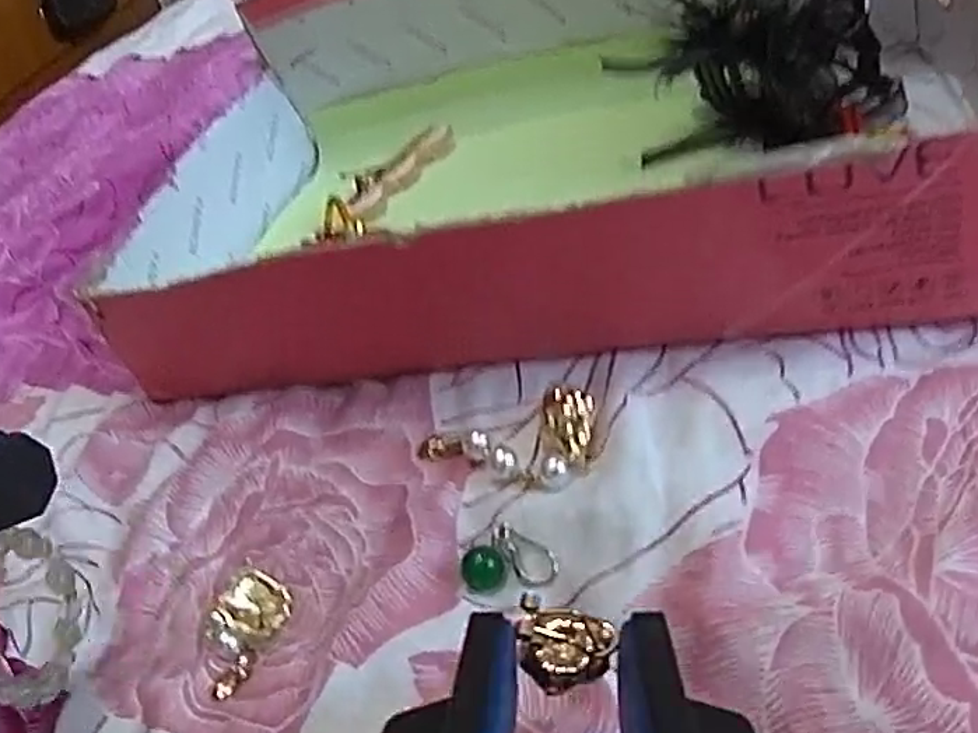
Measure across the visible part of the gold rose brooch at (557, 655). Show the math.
Physical span ≈ 1.3 cm
Edges: (545, 691), (573, 610)
Span in the image = √((573 - 545)² + (691 - 610)²) = 86 px
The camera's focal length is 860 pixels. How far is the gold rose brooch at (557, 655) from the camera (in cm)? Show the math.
Depth = focal length · physical span / span in the image = 860 · 1.3 / 86 = 13.0 cm
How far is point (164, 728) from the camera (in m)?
0.175
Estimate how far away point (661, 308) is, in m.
0.199
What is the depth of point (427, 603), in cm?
18.2
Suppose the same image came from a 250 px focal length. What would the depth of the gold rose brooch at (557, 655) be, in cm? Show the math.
Depth = focal length · physical span / span in the image = 250 · 1.3 / 86 = 3.8 cm
